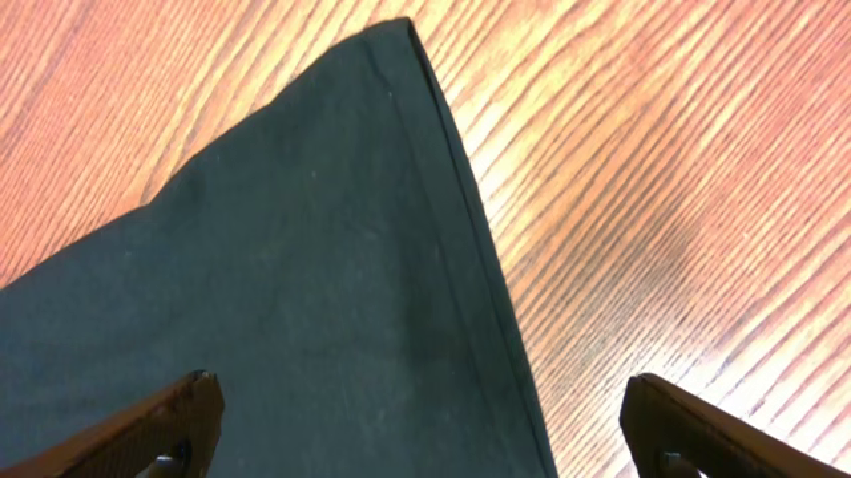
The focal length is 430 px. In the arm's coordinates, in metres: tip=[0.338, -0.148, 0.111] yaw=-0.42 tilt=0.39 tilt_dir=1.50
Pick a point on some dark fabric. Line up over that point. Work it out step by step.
Dark fabric: pixel (299, 276)
Where the gripper would land: (455, 292)
Gap right in the picture ≈ -0.080 m
Gap up in the picture ≈ 0.005 m
Picture right, in the arm's axes = (cos(yaw), sin(yaw)) = (cos(-0.42), sin(-0.42)) = (0.913, -0.408)
Picture up, in the arm's axes = (-sin(yaw), cos(yaw)) = (0.408, 0.913)
Move = gap right · picture right + gap up · picture up = -0.080 · (0.913, -0.408) + 0.005 · (0.408, 0.913) = (-0.071, 0.037) m
Target = tip + move = (0.338, -0.148) + (-0.071, 0.037) = (0.267, -0.111) m
Distance to move = √((-0.071)² + 0.037²) = 0.080 m
Lined up already (within 0.02 m)? 0.080 ≥ 0.02, so no
